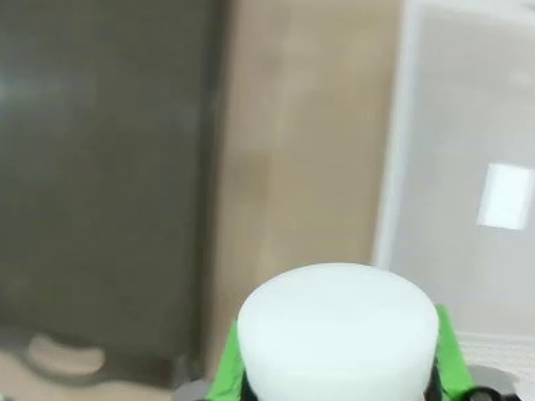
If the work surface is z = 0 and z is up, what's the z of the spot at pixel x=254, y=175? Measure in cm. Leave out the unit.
0.0
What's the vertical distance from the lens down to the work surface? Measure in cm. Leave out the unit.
37.2
